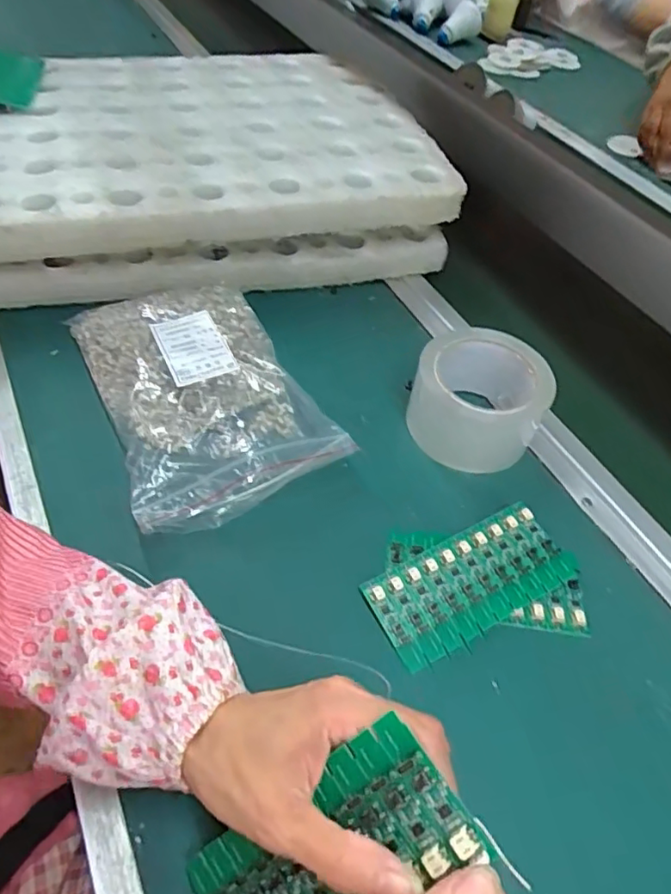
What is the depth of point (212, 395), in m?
0.445
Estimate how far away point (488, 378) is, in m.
0.429
